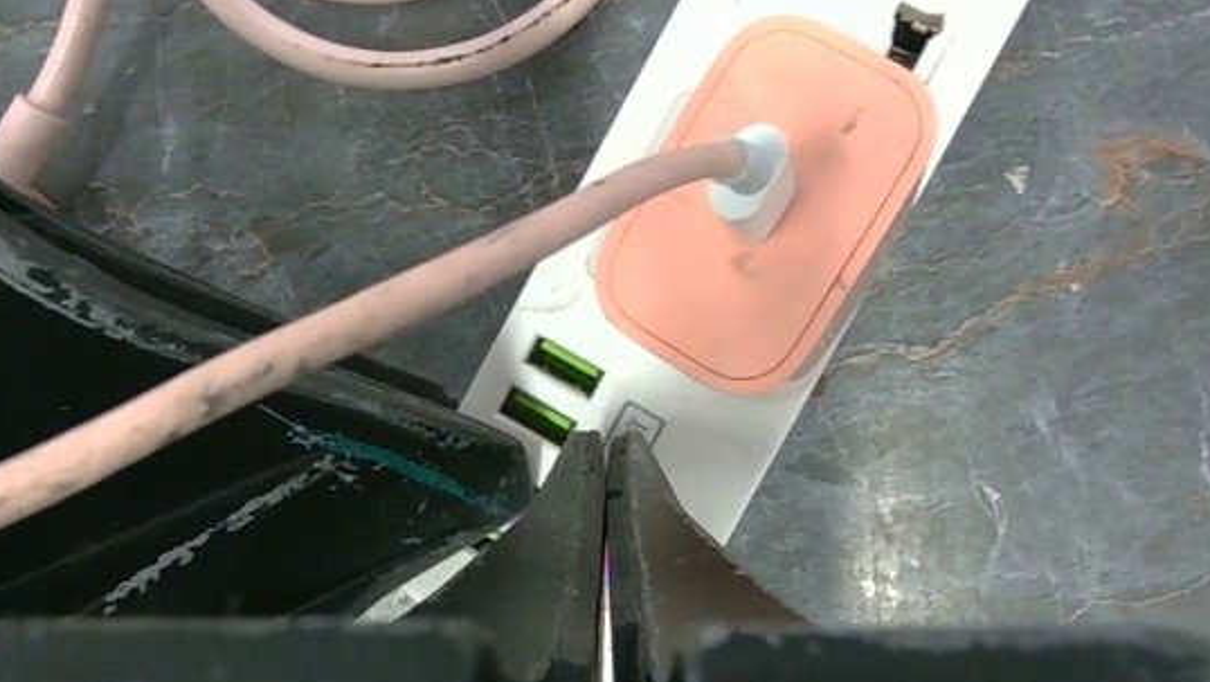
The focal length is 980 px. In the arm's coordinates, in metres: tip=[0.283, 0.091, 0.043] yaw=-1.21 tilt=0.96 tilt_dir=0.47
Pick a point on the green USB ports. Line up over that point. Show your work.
Green USB ports: pixel (567, 365)
Where the gripper would land: (640, 440)
Gap right in the image ≈ -0.007 m
Gap up in the image ≈ 0.012 m
Image right, in the arm's axes = (cos(yaw), sin(yaw)) = (cos(-1.21), sin(-1.21)) = (0.353, -0.936)
Image up, in the arm's axes = (-sin(yaw), cos(yaw)) = (0.936, 0.353)
Move = gap right × image right + gap up × image up = -0.007 × (0.353, -0.936) + 0.012 × (0.936, 0.353) = (0.009, 0.011) m
Goal = tip + move = (0.283, 0.091) + (0.009, 0.011) = (0.292, 0.102) m
Distance to move = √(0.009² + 0.011²) = 0.014 m
Lined up to begin with (within 0.02 m)? 0.014 < 0.02, so yes
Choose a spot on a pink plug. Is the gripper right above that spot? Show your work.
Pink plug: pixel (786, 203)
Where the gripper would land: (640, 440)
Gap right in the image ≈ 0.027 m
Gap up in the image ≈ 0.036 m
Image right, in the arm's axes = (cos(yaw), sin(yaw)) = (cos(-1.21), sin(-1.21)) = (0.353, -0.936)
Image up, in the arm's axes = (-sin(yaw), cos(yaw)) = (0.936, 0.353)
Move = gap right × image right + gap up × image up = 0.027 × (0.353, -0.936) + 0.036 × (0.936, 0.353) = (0.043, -0.013) m
Goal = tip + move = (0.283, 0.091) + (0.043, -0.013) = (0.326, 0.078) m
Distance to move = √(0.043² + (-0.013)²) = 0.045 m
Lined up (within 0.02 m)? 0.045 ≥ 0.02, so no
